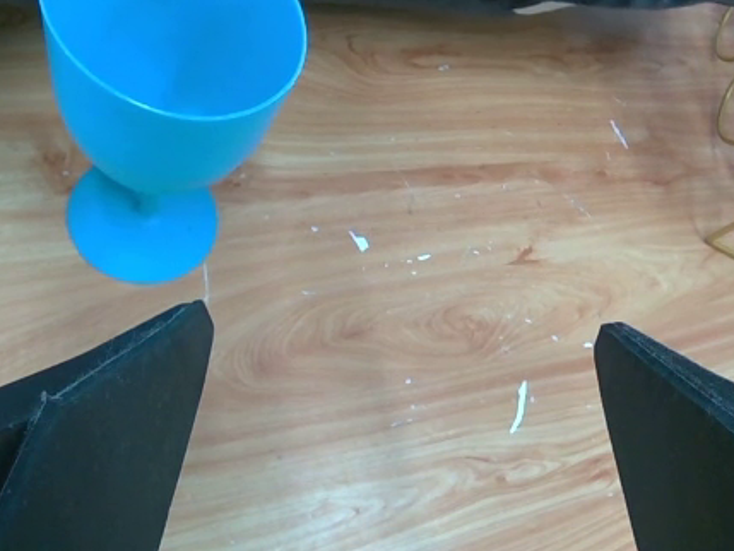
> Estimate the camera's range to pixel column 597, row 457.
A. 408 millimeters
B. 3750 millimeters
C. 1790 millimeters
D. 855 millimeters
A. 408 millimeters
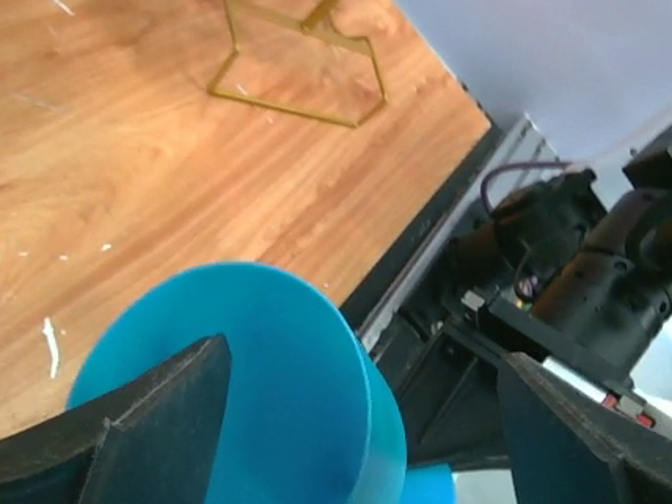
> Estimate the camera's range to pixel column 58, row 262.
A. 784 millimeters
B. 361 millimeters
B. 361 millimeters
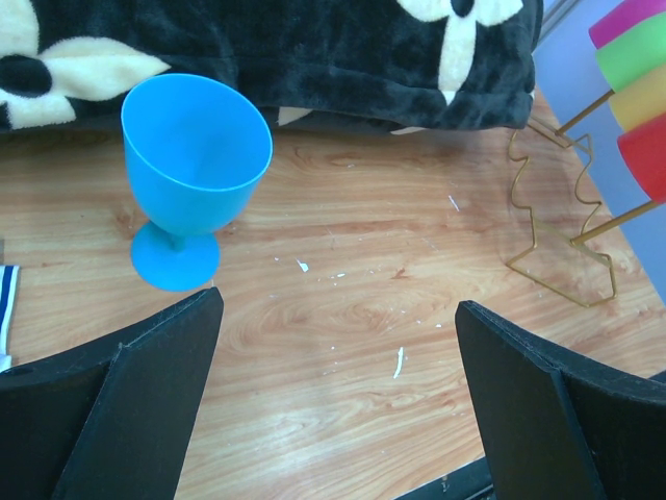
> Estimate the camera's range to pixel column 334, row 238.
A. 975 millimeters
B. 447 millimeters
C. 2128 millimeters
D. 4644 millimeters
B. 447 millimeters
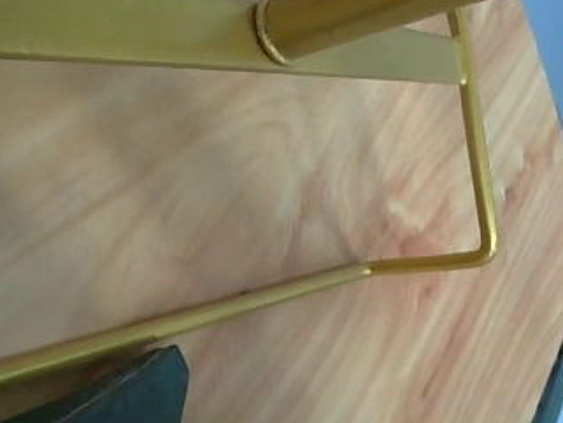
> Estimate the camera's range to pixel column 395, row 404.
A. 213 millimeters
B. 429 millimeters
A. 213 millimeters
